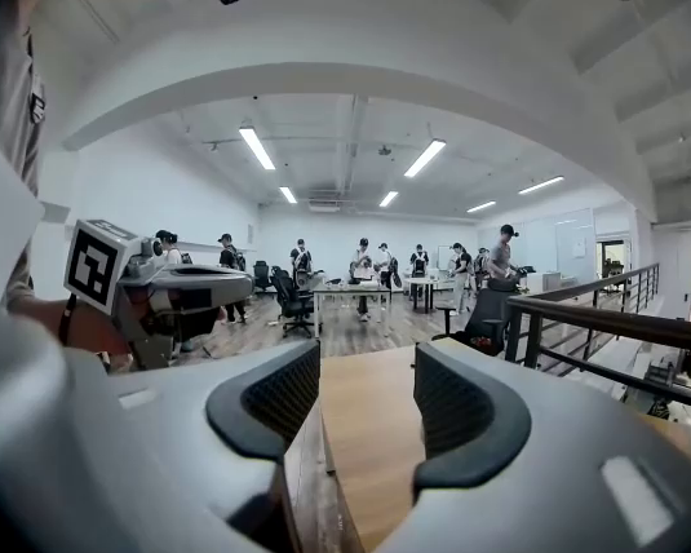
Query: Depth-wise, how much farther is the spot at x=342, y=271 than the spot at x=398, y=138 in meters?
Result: 2.76 m.
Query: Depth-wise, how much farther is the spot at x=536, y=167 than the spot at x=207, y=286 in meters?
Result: 3.01 m.
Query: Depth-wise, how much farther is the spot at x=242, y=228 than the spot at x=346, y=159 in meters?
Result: 1.64 m.
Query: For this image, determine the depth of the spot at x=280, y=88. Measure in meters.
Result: 0.77 m.
